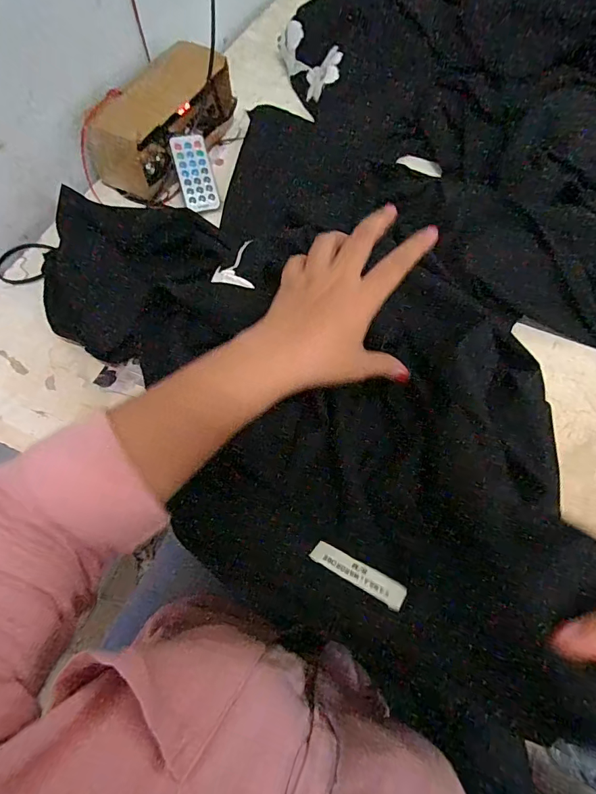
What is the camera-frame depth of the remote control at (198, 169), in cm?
49.4
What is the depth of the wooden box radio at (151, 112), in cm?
50.3
